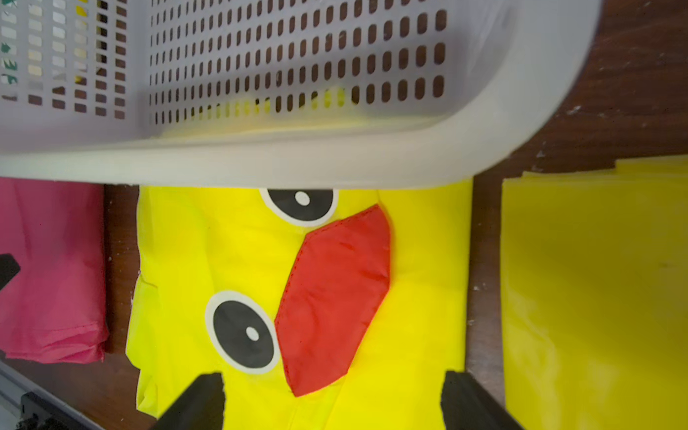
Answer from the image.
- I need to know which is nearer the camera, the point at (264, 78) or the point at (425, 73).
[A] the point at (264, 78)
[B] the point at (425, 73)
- B
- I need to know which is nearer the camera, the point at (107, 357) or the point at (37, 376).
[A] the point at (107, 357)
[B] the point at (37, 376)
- A
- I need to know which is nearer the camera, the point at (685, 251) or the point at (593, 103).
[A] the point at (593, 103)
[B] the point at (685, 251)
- B
